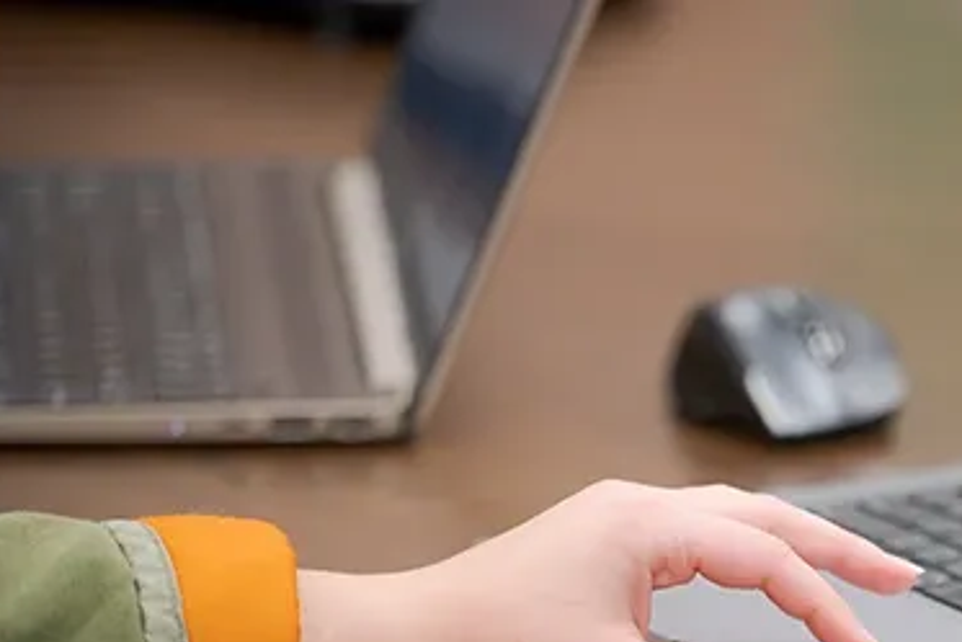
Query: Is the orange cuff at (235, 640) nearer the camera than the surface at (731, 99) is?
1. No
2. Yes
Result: 2
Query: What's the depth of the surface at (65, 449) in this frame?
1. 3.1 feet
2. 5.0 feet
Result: 2
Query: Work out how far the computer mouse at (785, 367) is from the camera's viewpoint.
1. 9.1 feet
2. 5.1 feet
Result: 2
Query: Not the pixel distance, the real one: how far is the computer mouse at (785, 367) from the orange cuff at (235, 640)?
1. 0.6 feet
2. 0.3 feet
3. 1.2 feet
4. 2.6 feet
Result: 3
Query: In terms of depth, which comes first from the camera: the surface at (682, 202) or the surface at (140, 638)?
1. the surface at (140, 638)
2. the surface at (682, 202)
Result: 1
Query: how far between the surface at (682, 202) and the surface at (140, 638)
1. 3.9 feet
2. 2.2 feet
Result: 2
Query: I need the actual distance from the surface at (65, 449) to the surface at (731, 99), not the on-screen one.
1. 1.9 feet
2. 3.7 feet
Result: 1
